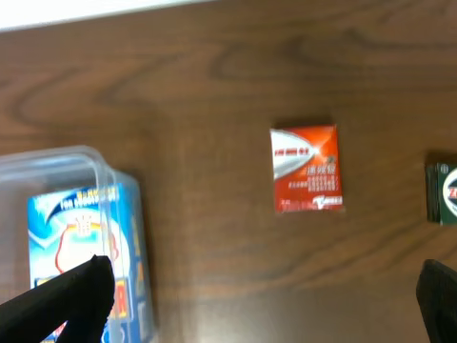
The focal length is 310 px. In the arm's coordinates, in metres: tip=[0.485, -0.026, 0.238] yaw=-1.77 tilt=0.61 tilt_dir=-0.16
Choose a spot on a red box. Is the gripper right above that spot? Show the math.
Red box: at (304, 146)
Spot straight below the gripper: (270, 242)
Offset right in the image ≈ 0.034 m
Offset up in the image ≈ 0.099 m
Image right, in the arm's axes = (cos(yaw), sin(yaw)) = (cos(-1.77), sin(-1.77)) = (-0.198, -0.980)
Image up, in the arm's axes = (-sin(yaw), cos(yaw)) = (0.980, -0.198)
Move = offset right · image right + offset up · image up = 0.034 · (-0.198, -0.980) + 0.099 · (0.980, -0.198) = (0.090, -0.053) m
Goal = tip + move = (0.485, -0.026) + (0.090, -0.053) = (0.575, -0.079) m
Distance to move = √(0.090² + (-0.053)²) = 0.104 m
Lined up (within 0.02 m)? 0.104 ≥ 0.02, so no
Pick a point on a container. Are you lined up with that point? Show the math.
Container: at (8, 179)
Spot straight below the gripper: (270, 242)
Offset right in the image ≈ -0.237 m
Offset up in the image ≈ 0.055 m
Image right, in the arm's axes = (cos(yaw), sin(yaw)) = (cos(-1.77), sin(-1.77)) = (-0.198, -0.980)
Image up, in the arm's axes = (-sin(yaw), cos(yaw)) = (0.980, -0.198)
Move = offset right · image right + offset up · image up = -0.237 · (-0.198, -0.980) + 0.055 · (0.980, -0.198) = (0.101, 0.221) m
Goal = tip + move = (0.485, -0.026) + (0.101, 0.221) = (0.586, 0.195) m
Distance to move = √(0.101² + 0.221²) = 0.243 m
Lined up (within 0.02 m)? 0.243 ≥ 0.02, so no
